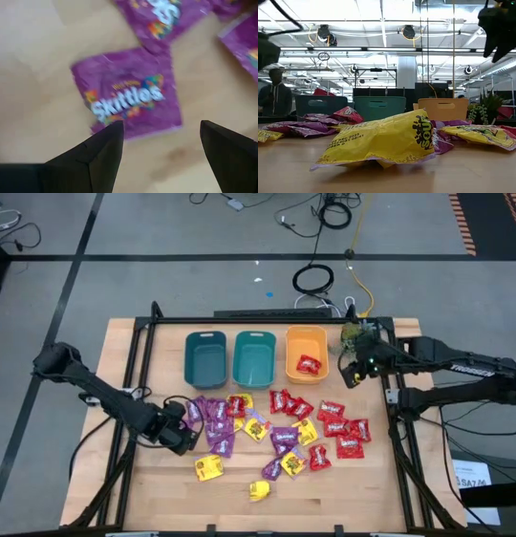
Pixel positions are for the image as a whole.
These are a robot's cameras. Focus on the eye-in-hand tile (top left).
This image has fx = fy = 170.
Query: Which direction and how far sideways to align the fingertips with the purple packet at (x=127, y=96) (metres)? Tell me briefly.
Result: Should be 0.024m to the left.
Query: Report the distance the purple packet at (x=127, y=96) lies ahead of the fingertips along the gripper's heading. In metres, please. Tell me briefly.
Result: Roughly 0.031m ahead of the tips.
